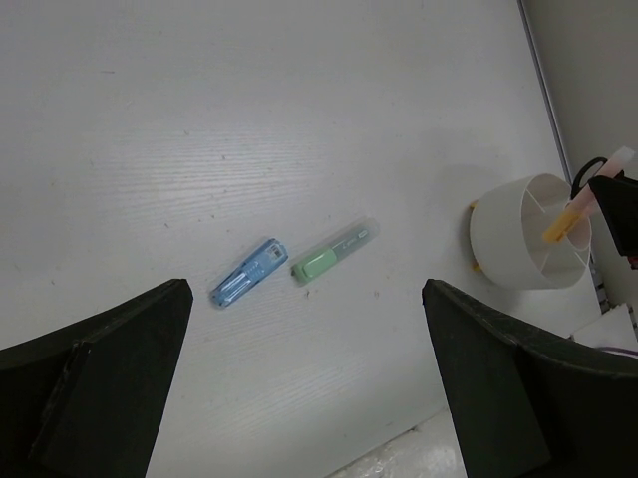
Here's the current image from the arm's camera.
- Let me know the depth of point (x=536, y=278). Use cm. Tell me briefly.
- 46.5 centimetres or so.
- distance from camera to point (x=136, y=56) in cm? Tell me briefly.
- Roughly 36.1 centimetres.
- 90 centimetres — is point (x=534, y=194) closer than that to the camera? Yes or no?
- yes
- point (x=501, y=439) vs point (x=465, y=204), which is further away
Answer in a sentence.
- It's point (x=465, y=204).
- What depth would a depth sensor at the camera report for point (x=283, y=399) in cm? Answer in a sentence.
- I'd say 37.8 centimetres.
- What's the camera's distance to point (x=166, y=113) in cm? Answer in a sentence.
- It's 36.7 centimetres away.
